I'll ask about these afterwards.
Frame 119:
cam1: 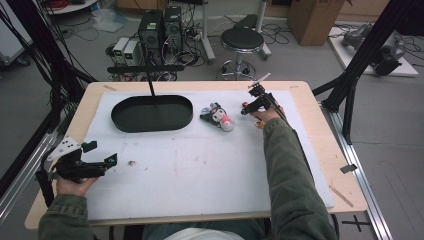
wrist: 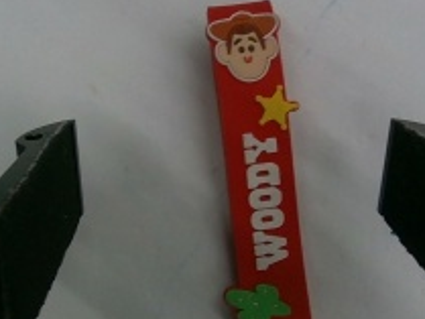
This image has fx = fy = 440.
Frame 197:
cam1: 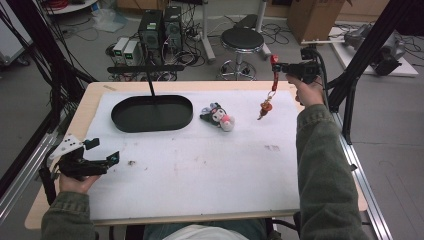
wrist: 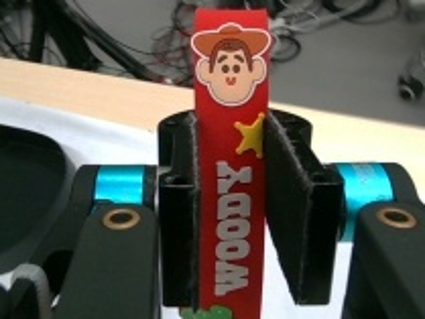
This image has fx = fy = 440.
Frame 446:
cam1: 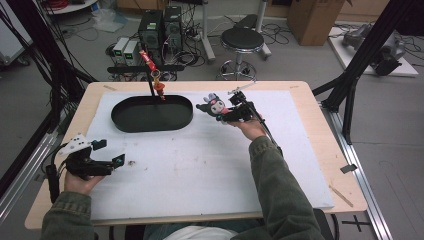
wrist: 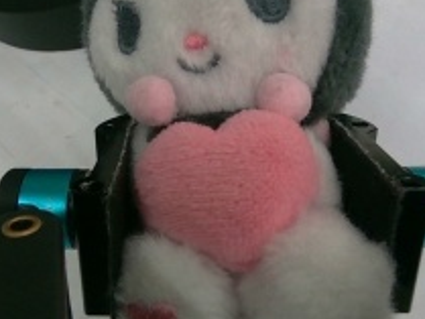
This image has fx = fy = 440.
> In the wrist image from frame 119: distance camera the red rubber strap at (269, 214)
Its depth is about 10.8 centimetres.
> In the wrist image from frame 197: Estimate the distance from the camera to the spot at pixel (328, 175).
About 7.9 centimetres.
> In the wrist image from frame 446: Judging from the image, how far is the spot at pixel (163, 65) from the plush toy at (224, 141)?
Roughly 2.0 centimetres.
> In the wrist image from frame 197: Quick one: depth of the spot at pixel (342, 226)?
I'd estimate 8.1 centimetres.
